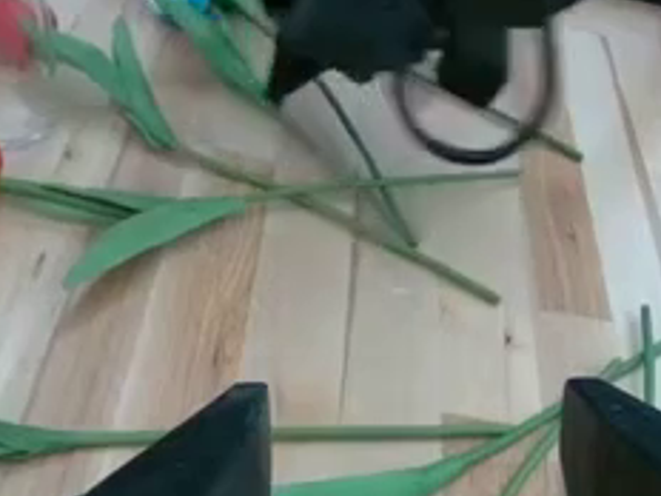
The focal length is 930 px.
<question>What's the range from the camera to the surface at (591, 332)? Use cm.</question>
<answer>44.6cm</answer>
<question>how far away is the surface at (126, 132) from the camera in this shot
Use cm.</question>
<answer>48.3cm</answer>
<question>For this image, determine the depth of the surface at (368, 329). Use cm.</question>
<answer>41.8cm</answer>
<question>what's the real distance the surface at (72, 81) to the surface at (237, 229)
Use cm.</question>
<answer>13.8cm</answer>
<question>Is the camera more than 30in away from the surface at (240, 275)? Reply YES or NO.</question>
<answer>NO</answer>
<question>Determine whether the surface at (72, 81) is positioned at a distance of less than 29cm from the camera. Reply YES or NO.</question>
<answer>NO</answer>
